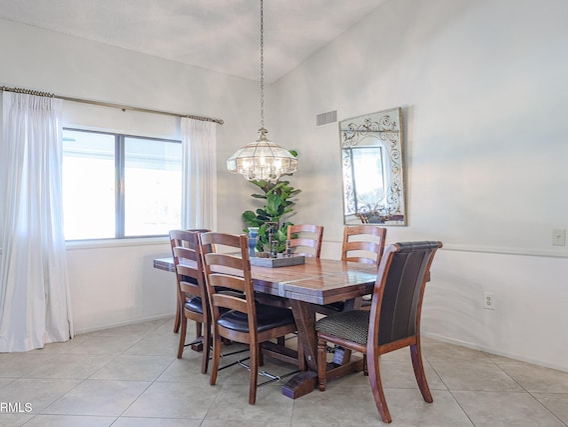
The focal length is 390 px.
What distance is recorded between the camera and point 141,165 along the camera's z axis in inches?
174

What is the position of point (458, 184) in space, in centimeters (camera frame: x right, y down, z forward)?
(157, -26, 352)

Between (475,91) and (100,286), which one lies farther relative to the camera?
(100,286)

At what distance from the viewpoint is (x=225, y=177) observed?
5019 millimetres

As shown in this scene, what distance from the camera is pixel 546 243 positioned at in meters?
2.98

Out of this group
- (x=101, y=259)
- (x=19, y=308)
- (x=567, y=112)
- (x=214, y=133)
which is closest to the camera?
(x=567, y=112)

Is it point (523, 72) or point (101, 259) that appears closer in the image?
point (523, 72)

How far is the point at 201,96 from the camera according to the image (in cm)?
479

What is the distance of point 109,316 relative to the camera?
13.3 feet

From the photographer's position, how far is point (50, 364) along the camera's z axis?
3.07 meters

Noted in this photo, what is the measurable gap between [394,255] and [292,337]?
1.89 metres

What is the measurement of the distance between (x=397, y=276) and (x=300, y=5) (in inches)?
119

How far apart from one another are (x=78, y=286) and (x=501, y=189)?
4.01 m

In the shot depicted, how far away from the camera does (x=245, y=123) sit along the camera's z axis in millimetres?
5221

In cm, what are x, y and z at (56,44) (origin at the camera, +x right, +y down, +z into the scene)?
(-221, -164, 376)

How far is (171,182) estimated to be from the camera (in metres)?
4.66

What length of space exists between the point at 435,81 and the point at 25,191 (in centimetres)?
388

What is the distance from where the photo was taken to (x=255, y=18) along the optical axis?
13.2 feet

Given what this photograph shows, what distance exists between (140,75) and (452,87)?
127 inches

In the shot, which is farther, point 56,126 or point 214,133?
point 214,133

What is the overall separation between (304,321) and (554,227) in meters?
2.02

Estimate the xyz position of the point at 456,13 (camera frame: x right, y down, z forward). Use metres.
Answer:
(1.54, -1.78, 3.49)

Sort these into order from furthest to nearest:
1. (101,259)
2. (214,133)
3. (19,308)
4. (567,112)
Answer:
(214,133)
(101,259)
(19,308)
(567,112)
